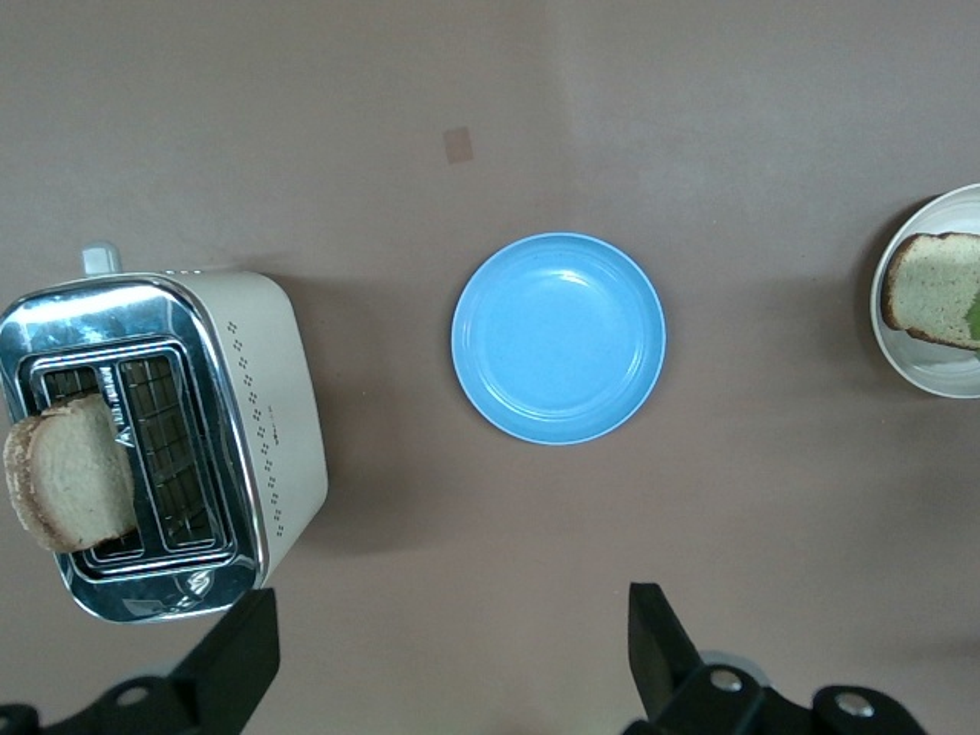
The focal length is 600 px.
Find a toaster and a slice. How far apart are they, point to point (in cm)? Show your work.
Toaster: pixel (192, 356), depth ≈ 39.4 cm
Slice: pixel (69, 475), depth ≈ 38.6 cm
Offset in the image plane ≈ 11.0 cm
Depth offset = 39.4 - 38.6 = 0.8 cm
Distance = √(offset in the image plane² + depth offset²) = √(11.0² + 0.8²) = 11.0 cm
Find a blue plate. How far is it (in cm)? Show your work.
Location: (559, 329)
Edges: (452, 338), (665, 338)
Apparent size = 665 - 452 = 213 px
Physical size ≈ 19.9 cm
Distance from the camera = focal length · physical size / apparent size = 600 · 19.9 / 213 = 56.1 cm
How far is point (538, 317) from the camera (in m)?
0.563
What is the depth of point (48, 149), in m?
0.544
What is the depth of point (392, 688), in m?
0.645
